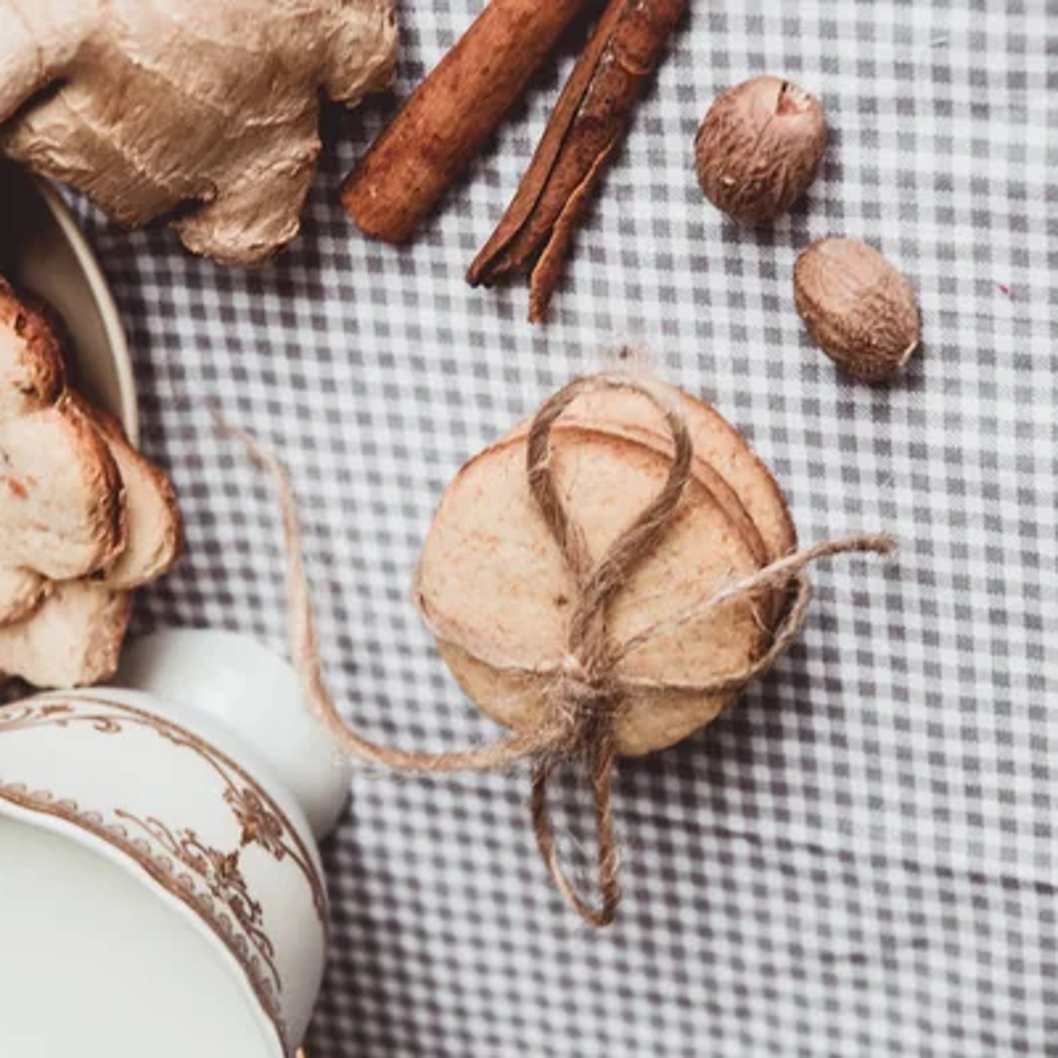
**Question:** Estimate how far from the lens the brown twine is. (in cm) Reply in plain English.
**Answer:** 43.4 centimeters, roughly.

